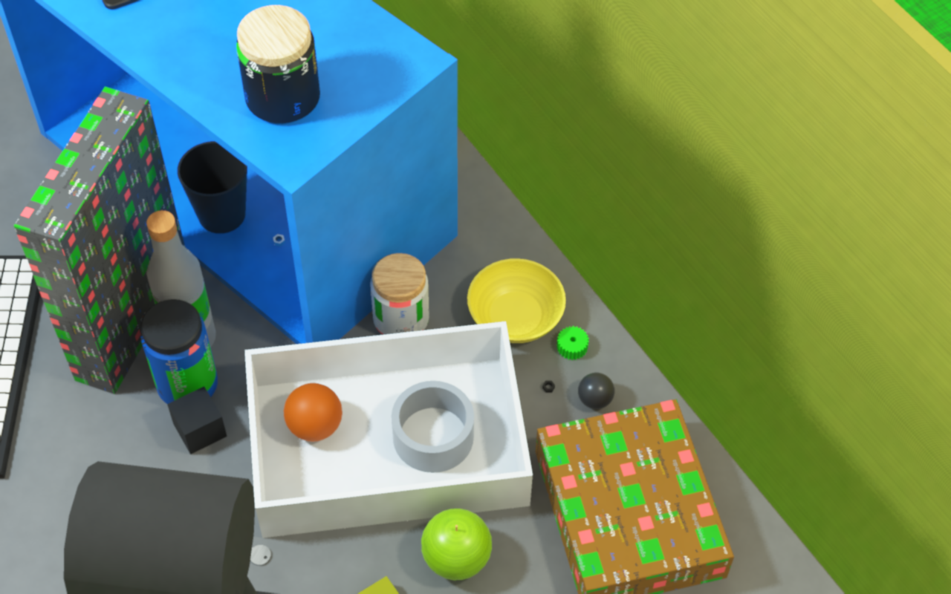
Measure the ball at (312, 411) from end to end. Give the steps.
True size ≈ 6.6 cm
Edge pixels: (286, 425), (339, 399)
Apparent size = √((339 - 286)² + (425 - 399)²) = 59 px
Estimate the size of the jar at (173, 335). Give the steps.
True size ≈ 11.5 cm
Edge pixels: (165, 300), (188, 394)
Apparent size = √((188 - 165)² + (394 - 300)²) = 97 px
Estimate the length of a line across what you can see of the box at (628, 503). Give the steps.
True size ≈ 17.0 cm
Edge pixels: (558, 525), (706, 481)
Apparent size = √((706 - 558)² + (525 - 481)²) = 154 px
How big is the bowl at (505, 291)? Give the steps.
True size ≈ 11.3 cm
Edge pixels: (476, 275), (557, 321)
Apparent size = √((557 - 476)² + (321 - 275)²) = 93 px
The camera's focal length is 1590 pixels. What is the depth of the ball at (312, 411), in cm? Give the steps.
Depth = focal length × true size / apparent size = 1590 × 6.6 / 59 = 177.9 cm
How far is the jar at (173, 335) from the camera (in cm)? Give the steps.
Depth = focal length × true size / apparent size = 1590 × 11.5 / 97 = 188.5 cm
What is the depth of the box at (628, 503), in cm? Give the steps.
Depth = focal length × true size / apparent size = 1590 × 17.0 / 154 = 175.5 cm
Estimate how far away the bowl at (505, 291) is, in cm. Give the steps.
Depth = focal length × true size / apparent size = 1590 × 11.3 / 93 = 193.2 cm
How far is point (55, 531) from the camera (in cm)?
176.6
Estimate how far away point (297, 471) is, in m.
1.806
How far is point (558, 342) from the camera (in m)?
1.892
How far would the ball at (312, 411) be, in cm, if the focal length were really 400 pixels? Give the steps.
Depth = focal length × true size / apparent size = 400 × 6.6 / 59 = 44.7 cm
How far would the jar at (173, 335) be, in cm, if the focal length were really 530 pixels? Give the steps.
Depth = focal length × true size / apparent size = 530 × 11.5 / 97 = 62.8 cm
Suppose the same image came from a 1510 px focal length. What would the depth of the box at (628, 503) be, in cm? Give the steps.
Depth = focal length × true size / apparent size = 1510 × 17.0 / 154 = 166.7 cm
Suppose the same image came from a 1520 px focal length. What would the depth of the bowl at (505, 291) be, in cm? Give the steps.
Depth = focal length × true size / apparent size = 1520 × 11.3 / 93 = 184.7 cm
